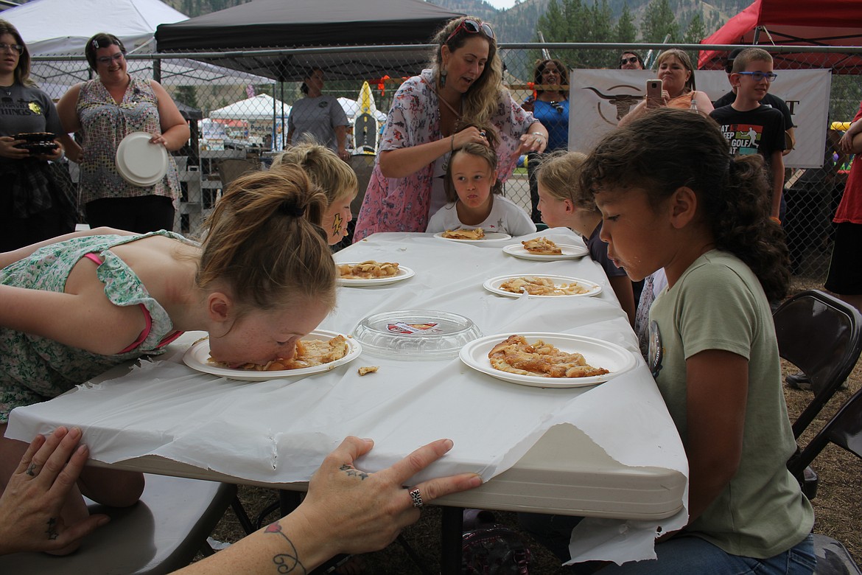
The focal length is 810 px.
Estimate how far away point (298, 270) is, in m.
1.235
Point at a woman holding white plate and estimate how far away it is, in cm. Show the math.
Position in the image: (103, 132)
Opposite edges: (100, 34), (143, 232)
Size in the image = √((143 - 100)² + (232 - 34)²) = 203 px
Actual size ≈ 80.8 cm
Depth = focal length · actual size / size in the image = 810 · 80.8 / 203 = 322.4 cm
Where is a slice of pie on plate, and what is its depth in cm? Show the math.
Position in the image: (300, 356)
Opposite edges: (209, 363), (348, 347)
Size in the image = √((348 - 209)² + (363 - 347)²) = 140 px
Actual size ≈ 22.6 cm
Depth = focal length · actual size / size in the image = 810 · 22.6 / 140 = 130.8 cm
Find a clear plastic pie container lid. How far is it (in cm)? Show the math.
Position in the image: (415, 334)
Opposite edges: (354, 335), (481, 334)
Size in the image = √((481 - 354)² + (335 - 334)²) = 127 px
Actual size ≈ 22.6 cm
Depth = focal length · actual size / size in the image = 810 · 22.6 / 127 = 144.1 cm
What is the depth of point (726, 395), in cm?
114.3
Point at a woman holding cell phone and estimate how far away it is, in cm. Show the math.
Position in the image: (673, 88)
Opposite edges: (619, 123), (694, 72)
Size in the image = √((694 - 619)² + (123 - 72)²) = 91 px
Actual size ≈ 38.7 cm
Depth = focal length · actual size / size in the image = 810 · 38.7 / 91 = 344.5 cm
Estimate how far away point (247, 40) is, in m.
4.969
